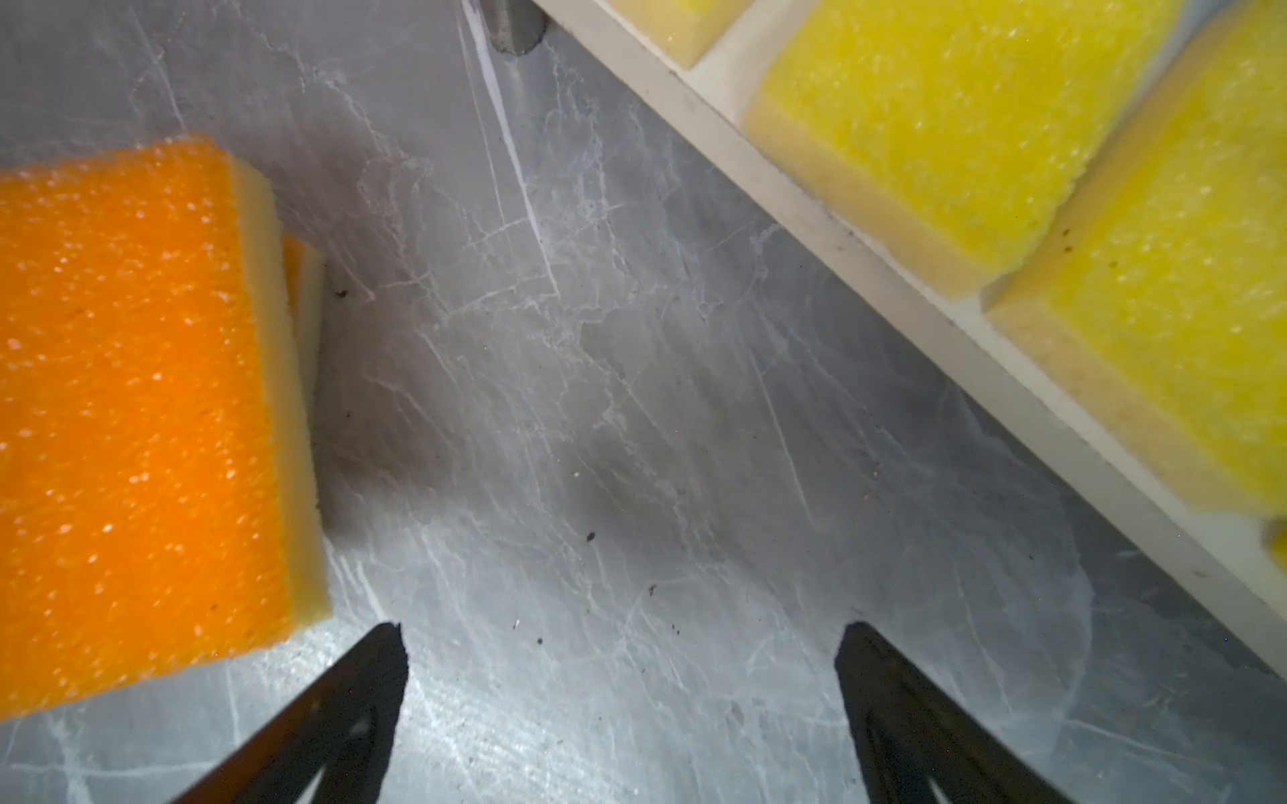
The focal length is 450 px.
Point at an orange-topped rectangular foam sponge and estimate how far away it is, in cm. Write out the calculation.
Location: (163, 528)
Edges: (109, 156), (165, 672)
Size in pixels = sqrt((165 - 109)^2 + (672 - 156)^2) = 519 px
Physical size: about 11.2 cm
Distance from the camera = focal length * physical size / size in pixels = 450 * 11.2 / 519 = 9.7 cm
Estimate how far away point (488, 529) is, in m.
0.163
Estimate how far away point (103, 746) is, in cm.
14.7
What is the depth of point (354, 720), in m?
0.077
